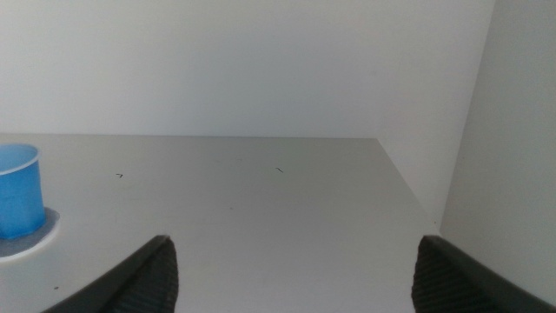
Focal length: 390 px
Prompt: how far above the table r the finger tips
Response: 18.3 cm

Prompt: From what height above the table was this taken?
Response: 26.3 cm

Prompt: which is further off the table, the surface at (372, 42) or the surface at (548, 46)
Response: the surface at (548, 46)

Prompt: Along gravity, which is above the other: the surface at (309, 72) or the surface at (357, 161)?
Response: the surface at (309, 72)

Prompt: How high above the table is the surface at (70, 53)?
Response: 12.0 cm

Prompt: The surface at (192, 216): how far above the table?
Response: 0.0 cm

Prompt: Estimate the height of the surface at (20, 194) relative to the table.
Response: 4.7 cm

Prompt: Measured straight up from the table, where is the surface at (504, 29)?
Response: 19.2 cm

